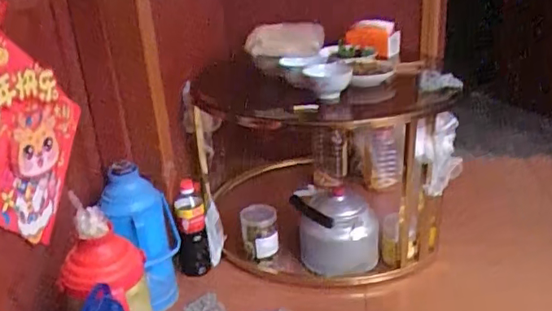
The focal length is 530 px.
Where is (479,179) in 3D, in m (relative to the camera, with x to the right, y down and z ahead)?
(0.530, 0.063, 1.372)

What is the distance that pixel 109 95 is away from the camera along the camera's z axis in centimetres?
120.5

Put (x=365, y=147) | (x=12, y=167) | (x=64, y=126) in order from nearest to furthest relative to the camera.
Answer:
(x=12, y=167) < (x=64, y=126) < (x=365, y=147)

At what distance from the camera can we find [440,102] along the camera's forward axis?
1.19 meters

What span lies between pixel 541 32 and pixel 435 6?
0.37 meters

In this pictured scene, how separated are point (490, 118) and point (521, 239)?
634 millimetres

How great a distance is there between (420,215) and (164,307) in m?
0.66

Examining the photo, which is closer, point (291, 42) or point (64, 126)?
point (64, 126)

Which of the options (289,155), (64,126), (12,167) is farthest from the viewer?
(289,155)

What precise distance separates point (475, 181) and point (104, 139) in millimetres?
944

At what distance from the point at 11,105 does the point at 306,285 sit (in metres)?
0.80

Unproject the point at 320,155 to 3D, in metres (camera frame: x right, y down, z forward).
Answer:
(0.145, -0.001, 1.713)

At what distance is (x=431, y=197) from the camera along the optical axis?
125.1cm

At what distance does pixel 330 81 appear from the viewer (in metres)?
1.17

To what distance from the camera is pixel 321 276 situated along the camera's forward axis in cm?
133.9

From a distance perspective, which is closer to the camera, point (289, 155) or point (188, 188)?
point (188, 188)

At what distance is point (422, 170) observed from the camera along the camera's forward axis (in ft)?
3.98

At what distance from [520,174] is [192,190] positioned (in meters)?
0.86

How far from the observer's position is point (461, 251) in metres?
1.35

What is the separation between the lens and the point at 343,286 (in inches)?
51.32

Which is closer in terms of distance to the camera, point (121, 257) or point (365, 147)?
point (121, 257)

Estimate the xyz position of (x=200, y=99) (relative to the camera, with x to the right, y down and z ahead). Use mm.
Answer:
(-170, -126, 1186)

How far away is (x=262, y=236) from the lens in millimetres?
1367
